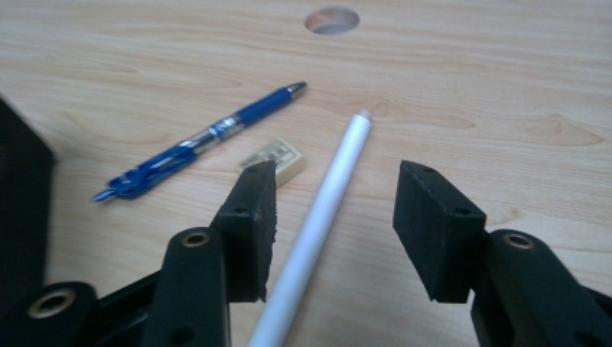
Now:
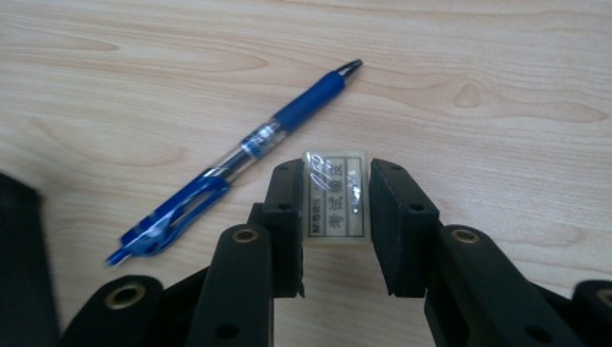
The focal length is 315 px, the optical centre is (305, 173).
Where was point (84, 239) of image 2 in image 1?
[81, 188]
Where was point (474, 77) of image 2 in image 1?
[386, 98]
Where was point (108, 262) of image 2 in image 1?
[96, 198]
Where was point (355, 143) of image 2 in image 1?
[294, 135]
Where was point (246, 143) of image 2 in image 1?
[213, 128]
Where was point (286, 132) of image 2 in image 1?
[244, 125]
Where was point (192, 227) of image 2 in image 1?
[163, 183]
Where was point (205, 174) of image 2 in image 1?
[180, 144]
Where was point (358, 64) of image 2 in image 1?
[303, 85]
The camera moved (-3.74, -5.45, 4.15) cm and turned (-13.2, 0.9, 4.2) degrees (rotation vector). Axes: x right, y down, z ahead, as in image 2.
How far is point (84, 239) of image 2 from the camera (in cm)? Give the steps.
Match in image 1: (81, 188)
Lens distortion: small
Corrected for the turn = (81, 188) rotated by (13.2, -0.9, -4.2) degrees = (70, 132)
Shift in y = 132 - 239 = -107 px
Pixels from centre = 132 - 173 = -41 px
Depth = (focal length * move down - pixels from centre * move ahead) / shift = (315 * (-5.45) - (-41) * 4.15) / (-107) = (-1716.75 - (-170.15)) / (-107) = -1546.6 / (-107) = 14.5 cm
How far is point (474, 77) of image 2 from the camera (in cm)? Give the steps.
Match in image 1: (386, 98)
Lens distortion: small
Corrected for the turn = (386, 98) rotated by (13.2, -0.9, -4.2) degrees = (379, 10)
Shift in x = 379 - 474 = -95 px
Pixels from centre = 379 - 305 = 74 px
Depth = (focal length * move right - pixels from centre * move ahead) / shift = (315 * (-3.74) - 74 * 4.15) / (-95) = (-1178.1 - 307.1) / (-95) = -1485.2 / (-95) = 15.6 cm
